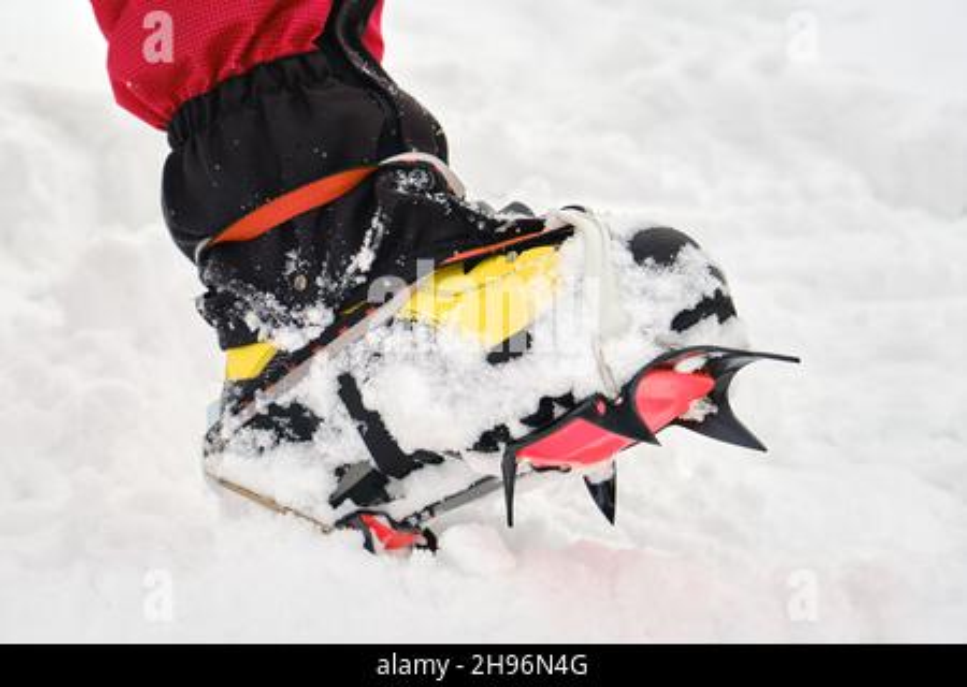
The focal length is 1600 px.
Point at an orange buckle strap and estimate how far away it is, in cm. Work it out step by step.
Position in the image: (293, 205)
Edges: (207, 245), (377, 168)
Size in the image = sqrt((377 - 207)^2 + (245 - 168)^2) = 187 px
True size ≈ 10.9 cm
Depth = focal length * true size / size in the image = 1600 * 10.9 / 187 = 93.3 cm
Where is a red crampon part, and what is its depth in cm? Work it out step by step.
Position in the image: (639, 419)
Edges: (503, 479), (798, 359)
Size in the image = sqrt((798 - 503)^2 + (479 - 359)^2) = 318 px
True size ≈ 17.2 cm
Depth = focal length * true size / size in the image = 1600 * 17.2 / 318 = 86.5 cm
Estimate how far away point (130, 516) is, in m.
0.974
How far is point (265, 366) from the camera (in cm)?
96.6
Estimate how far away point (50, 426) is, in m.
1.060
